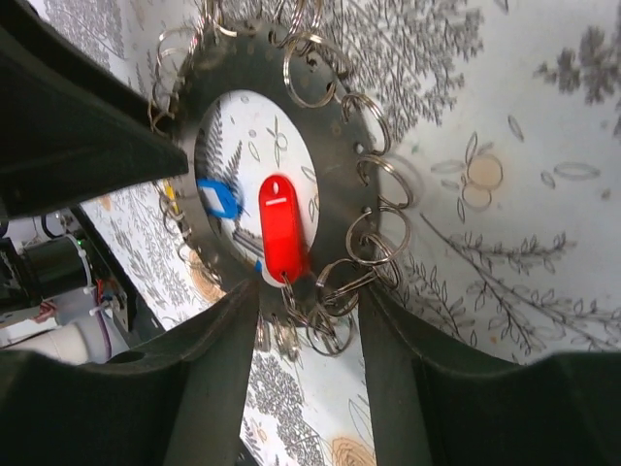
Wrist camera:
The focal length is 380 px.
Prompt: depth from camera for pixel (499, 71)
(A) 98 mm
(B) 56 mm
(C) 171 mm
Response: (A)

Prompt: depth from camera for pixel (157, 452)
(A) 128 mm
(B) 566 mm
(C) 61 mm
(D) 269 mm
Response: (C)

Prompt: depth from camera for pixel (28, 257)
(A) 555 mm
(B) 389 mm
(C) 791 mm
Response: (B)

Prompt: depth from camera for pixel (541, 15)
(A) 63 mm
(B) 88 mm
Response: (B)

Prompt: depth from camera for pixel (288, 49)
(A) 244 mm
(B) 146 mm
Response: (B)

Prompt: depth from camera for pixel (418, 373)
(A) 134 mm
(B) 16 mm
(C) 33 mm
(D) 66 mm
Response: (D)

